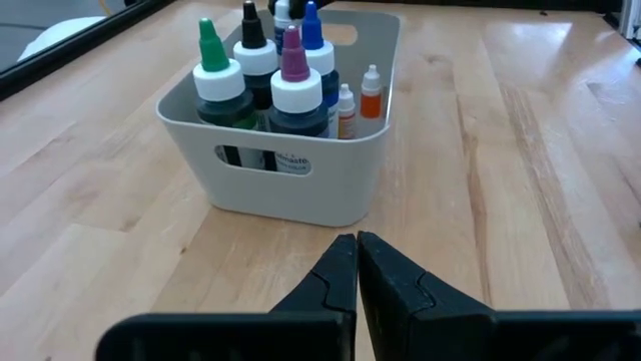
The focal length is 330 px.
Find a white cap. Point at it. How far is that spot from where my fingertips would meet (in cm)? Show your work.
Where the fingertips would meet: at (353, 241), depth ≈ 11.0 cm
White cap: at (218, 84), depth ≈ 18.0 cm
Ahead = object depth - fingertip depth = 18.0 - 11.0 = 7.0 cm
Right of the fingertips ≈ -6.8 cm
Down from the fingertips ≈ -7.4 cm
Straight-line distance = sqrt(ahead^2 + right^2 + down^2) = sqrt(7.0^2 + (-6.8)^2 + (-7.4)^2) = 12.2 cm
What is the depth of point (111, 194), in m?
0.26
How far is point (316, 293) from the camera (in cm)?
6.6
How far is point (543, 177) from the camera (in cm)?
25.6
